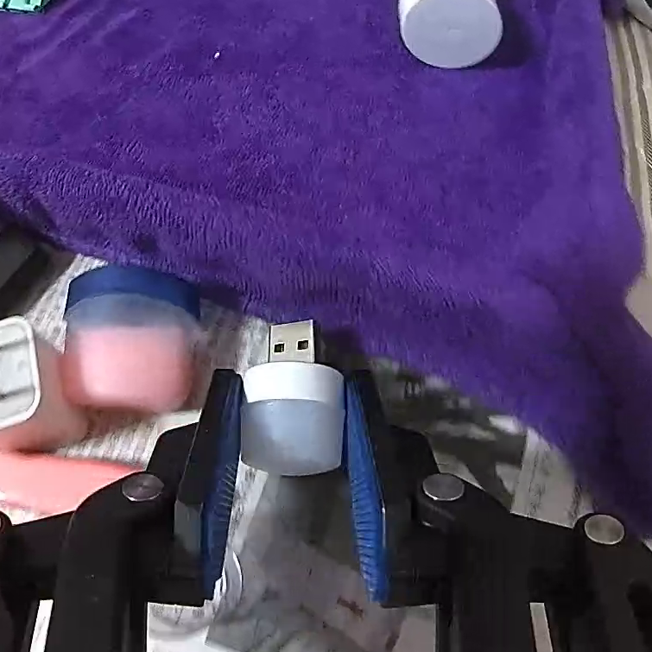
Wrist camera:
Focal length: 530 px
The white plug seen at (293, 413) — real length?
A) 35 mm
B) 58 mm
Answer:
A
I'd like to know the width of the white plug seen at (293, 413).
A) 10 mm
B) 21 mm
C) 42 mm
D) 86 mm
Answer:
B
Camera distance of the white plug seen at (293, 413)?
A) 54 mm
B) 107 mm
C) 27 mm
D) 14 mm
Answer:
B
